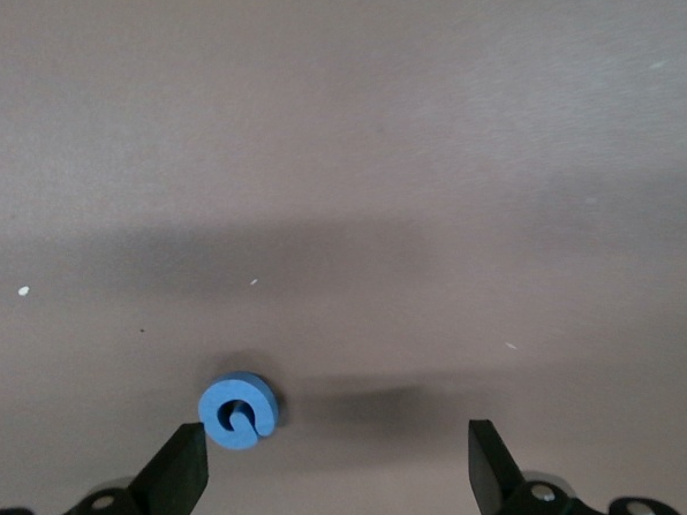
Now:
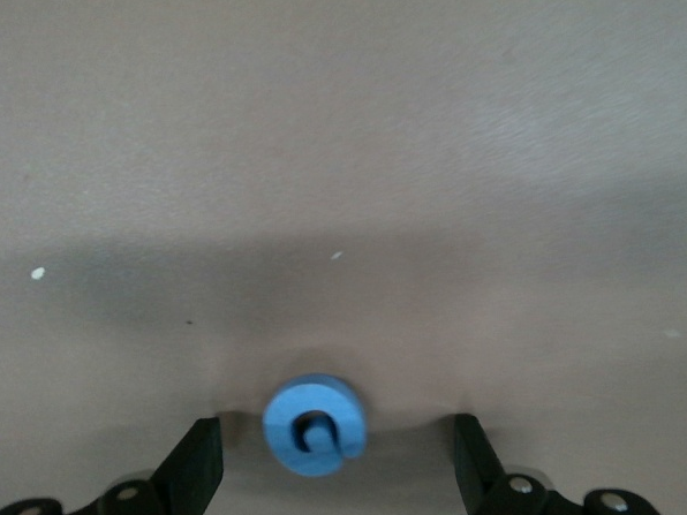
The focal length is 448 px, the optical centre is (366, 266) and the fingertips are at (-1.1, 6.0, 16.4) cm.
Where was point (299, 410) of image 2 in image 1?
[224, 400]
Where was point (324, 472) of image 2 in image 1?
[245, 446]
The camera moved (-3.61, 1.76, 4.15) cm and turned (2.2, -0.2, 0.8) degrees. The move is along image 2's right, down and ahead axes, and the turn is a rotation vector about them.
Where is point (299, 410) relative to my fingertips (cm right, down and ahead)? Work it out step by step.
Same point in image 1: (224, 400)
Lens distortion: small
Corrected for the turn = (224, 400) rotated by (-2.2, 0.2, -0.8) degrees = (226, 421)
Shift in x = 226 - 299 = -73 px
Pixels from centre = 226 - 366 = -140 px
Depth = (focal length · move right - pixels from centre · move ahead) / shift = (448 · (-3.61) - (-140) · 4.15) / (-73) = (-1617.28 - (-581)) / (-73) = -1036.28 / (-73) = 14.2 cm
Right of the camera = (x - centre x) · depth / focal length = (299 - 366) · 14.2 / 448 = -2.1 cm
Down from the camera = (y - centre y) · depth / focal length = (410 - 266) · 14.2 / 448 = 4.6 cm
Offset = (right, down, depth) - fingertips = (-2.1, 4.6, 14.2) - (-1.1, 6.0, 16.4) = (-1.0, -1.4, -2.2) cm
Between the fingers? maybe
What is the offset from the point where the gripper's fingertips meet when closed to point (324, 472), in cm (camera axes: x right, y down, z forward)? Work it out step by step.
Same point in image 1: (245, 446)
Lens distortion: small
Corrected for the turn = (245, 446) rotated by (-2.2, 0.2, -0.8) degrees = (247, 468)
Shift in x = 247 - 324 = -77 px
Pixels from centre = 247 - 366 = -119 px
Depth = (focal length · move right - pixels from centre · move ahead) / shift = (448 · (-3.61) - (-119) · 4.15) / (-77) = (-1617.28 - (-493.85)) / (-77) = -1123.43 / (-77) = 14.6 cm
Right of the camera = (x - centre x) · depth / focal length = (324 - 366) · 14.6 / 448 = -1.4 cm
Down from the camera = (y - centre y) · depth / focal length = (472 - 266) · 14.6 / 448 = 6.7 cm
Offset = (right, down, depth) - fingertips = (-1.4, 6.7, 14.6) - (-1.1, 6.0, 16.4) = (-0.3, 0.7, -1.8) cm
Between the fingers? yes
